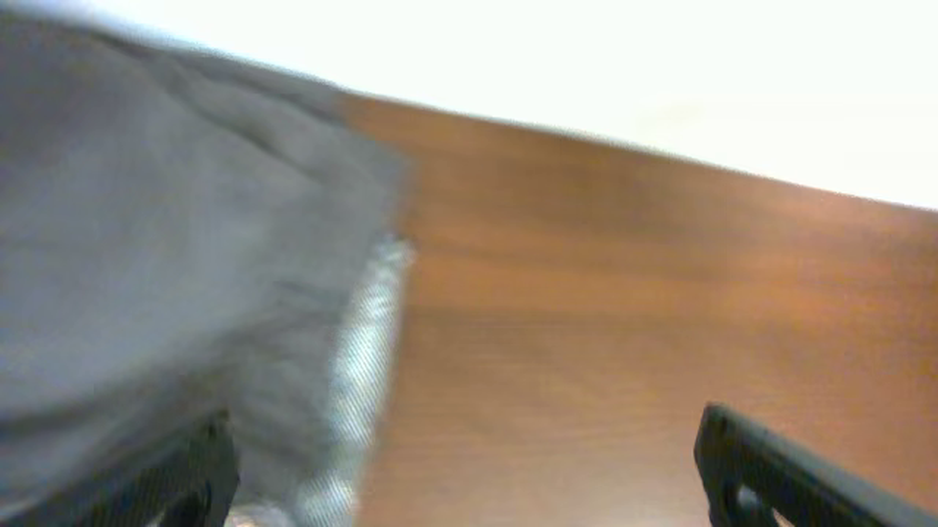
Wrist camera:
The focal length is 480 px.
How much approach distance remains between the fingertips and the grey fabric at <197, 192>?
(A) 9.2 cm (B) 5.0 cm (C) 16.9 cm (D) 2.7 cm
-> (C) 16.9 cm
How far must I translate sideways so my jaws align with the grey fabric at <197, 192>?
(A) left: 14.4 cm (B) right: 14.4 cm
-> (A) left: 14.4 cm
